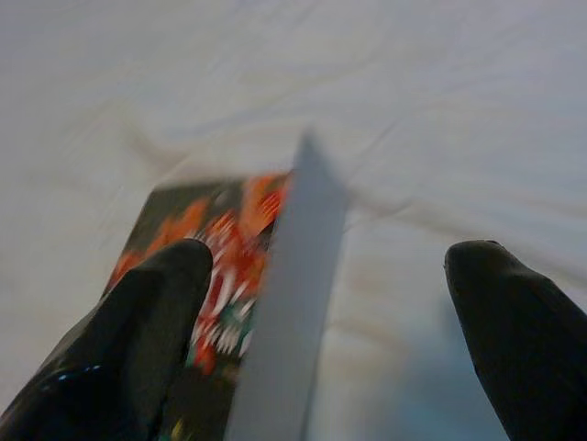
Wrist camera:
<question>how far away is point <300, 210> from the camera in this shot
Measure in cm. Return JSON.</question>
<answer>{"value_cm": 15.7}</answer>
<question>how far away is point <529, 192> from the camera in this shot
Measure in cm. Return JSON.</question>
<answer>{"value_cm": 17.2}</answer>
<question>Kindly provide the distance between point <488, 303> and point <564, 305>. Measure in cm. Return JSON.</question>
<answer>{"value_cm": 1.5}</answer>
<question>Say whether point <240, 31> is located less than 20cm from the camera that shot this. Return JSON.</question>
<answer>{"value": false}</answer>
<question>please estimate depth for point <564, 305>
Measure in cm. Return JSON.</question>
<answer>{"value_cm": 6.7}</answer>
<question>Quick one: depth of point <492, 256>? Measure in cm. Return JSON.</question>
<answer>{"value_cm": 8.7}</answer>
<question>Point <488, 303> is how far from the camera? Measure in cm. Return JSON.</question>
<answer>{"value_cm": 8.0}</answer>
